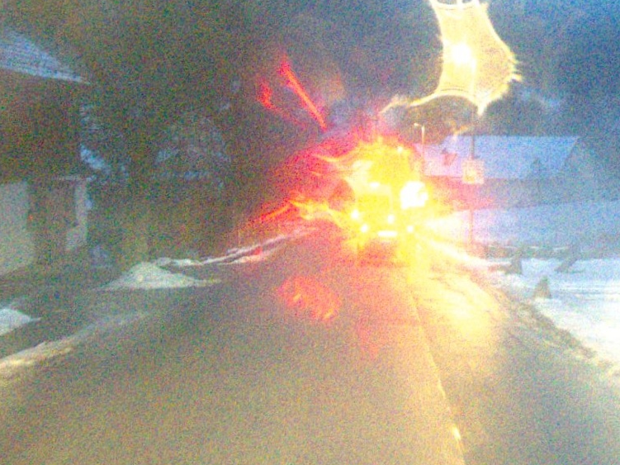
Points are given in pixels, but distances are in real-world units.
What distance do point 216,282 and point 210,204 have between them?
21799 mm

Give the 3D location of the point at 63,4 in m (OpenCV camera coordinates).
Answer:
(-3.02, -2.68, 16.77)

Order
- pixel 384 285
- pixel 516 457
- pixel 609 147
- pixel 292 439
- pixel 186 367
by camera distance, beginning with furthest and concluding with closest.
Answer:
pixel 384 285 > pixel 186 367 > pixel 609 147 > pixel 292 439 > pixel 516 457

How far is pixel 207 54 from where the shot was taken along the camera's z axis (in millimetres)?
29936

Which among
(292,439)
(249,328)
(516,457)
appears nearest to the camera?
(516,457)

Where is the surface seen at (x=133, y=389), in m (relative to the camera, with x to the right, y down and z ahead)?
(-1.61, 1.36, 12.41)

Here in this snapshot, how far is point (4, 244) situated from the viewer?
113ft

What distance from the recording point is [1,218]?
34307mm

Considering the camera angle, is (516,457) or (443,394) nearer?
(516,457)

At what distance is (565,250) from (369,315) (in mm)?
18271

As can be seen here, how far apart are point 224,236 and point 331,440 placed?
51.4m

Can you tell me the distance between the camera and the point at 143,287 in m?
28.9

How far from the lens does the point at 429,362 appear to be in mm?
13958

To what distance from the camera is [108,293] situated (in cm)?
2879

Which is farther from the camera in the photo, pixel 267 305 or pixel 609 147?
pixel 267 305

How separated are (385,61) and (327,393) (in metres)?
58.6

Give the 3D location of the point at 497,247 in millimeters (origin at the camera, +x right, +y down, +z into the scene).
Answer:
(5283, 398, 37355)

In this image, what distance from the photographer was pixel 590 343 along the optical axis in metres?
15.1

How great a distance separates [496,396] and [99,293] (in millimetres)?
18130

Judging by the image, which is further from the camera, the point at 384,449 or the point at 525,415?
the point at 525,415

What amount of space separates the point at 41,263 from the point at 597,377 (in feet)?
89.3

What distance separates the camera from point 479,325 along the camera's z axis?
18352 mm

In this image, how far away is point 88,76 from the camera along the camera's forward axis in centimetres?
2528
